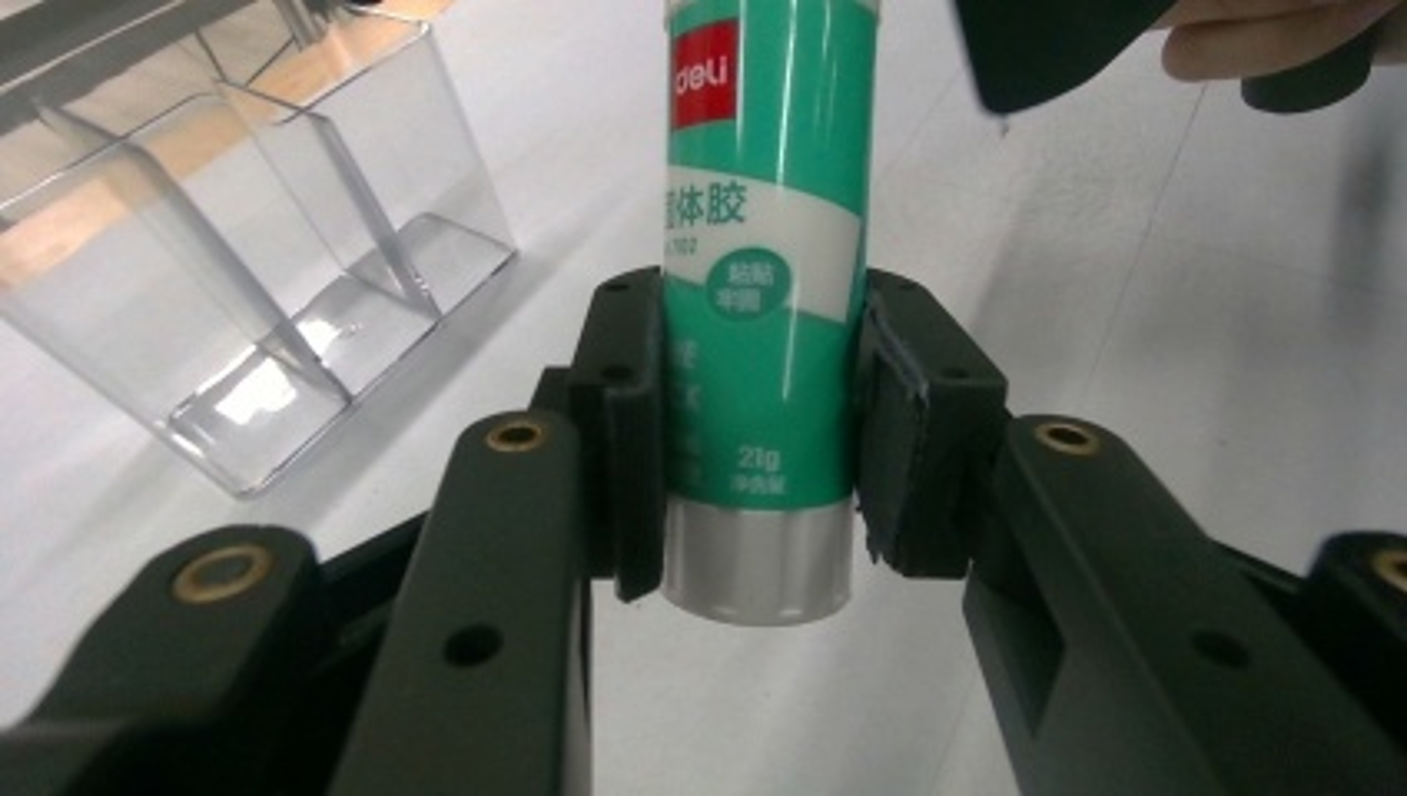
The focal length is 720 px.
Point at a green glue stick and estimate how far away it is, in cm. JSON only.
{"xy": [768, 58], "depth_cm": 9.1}
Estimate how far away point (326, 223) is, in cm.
20.4
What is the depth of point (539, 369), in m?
0.237
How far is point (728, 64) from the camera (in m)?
0.093
